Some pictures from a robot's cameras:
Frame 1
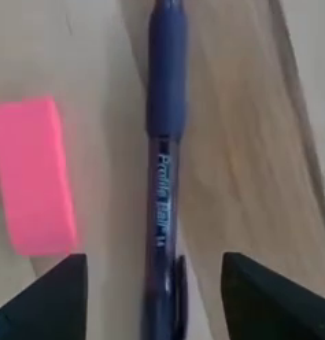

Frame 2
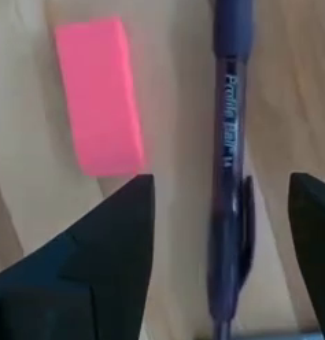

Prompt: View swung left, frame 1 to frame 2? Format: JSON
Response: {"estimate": "yes"}

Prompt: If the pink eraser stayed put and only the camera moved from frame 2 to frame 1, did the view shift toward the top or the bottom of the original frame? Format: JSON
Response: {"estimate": "the top"}

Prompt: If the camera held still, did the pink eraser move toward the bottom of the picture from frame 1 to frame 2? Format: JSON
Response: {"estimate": "no"}

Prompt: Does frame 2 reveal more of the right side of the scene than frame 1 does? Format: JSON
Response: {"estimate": "no"}

